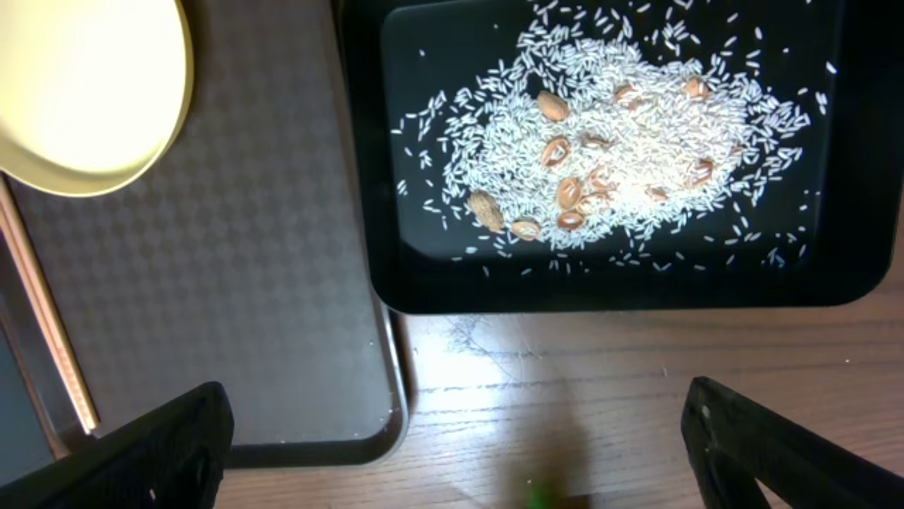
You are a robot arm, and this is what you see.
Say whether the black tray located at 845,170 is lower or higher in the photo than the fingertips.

higher

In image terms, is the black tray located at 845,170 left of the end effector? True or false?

false

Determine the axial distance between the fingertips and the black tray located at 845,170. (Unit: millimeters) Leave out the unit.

174

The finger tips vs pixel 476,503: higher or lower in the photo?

higher

